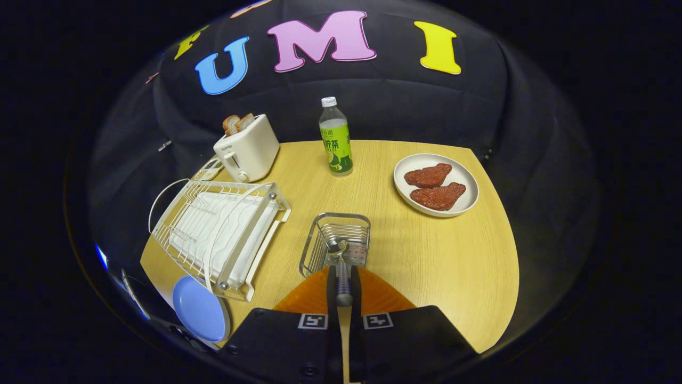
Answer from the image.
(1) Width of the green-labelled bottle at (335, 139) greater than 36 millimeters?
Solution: yes
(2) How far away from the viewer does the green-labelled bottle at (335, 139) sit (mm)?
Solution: roughly 353 millimeters
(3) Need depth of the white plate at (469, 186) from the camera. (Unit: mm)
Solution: roughly 339 millimeters
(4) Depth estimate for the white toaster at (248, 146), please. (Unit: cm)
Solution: roughly 38.5 centimeters
